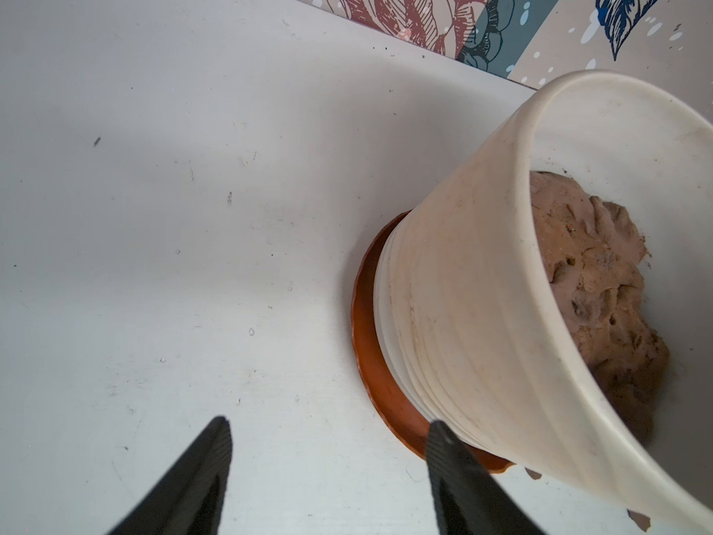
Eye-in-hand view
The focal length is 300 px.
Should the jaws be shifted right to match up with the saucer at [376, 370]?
yes
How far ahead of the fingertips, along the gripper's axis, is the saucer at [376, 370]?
11.8 cm
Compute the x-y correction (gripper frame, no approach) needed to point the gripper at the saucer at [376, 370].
3.7 cm right, 9.6 cm down
